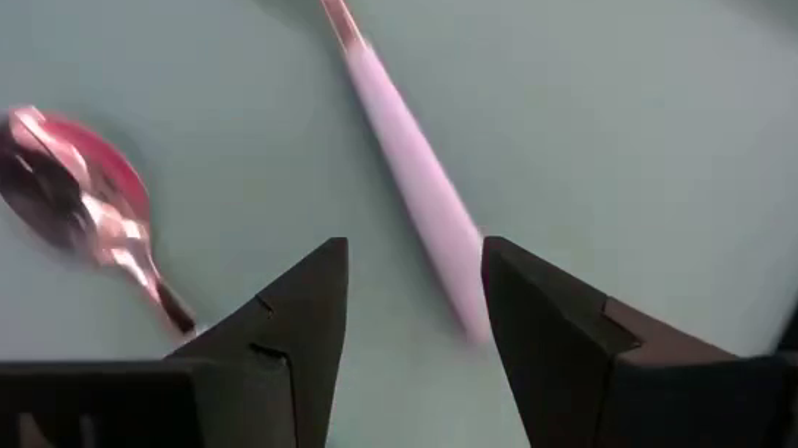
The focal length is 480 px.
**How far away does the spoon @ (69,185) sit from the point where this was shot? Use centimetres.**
13.0

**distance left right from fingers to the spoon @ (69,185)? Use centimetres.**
9.6 left

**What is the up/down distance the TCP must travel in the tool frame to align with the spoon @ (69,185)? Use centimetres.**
1.1 up

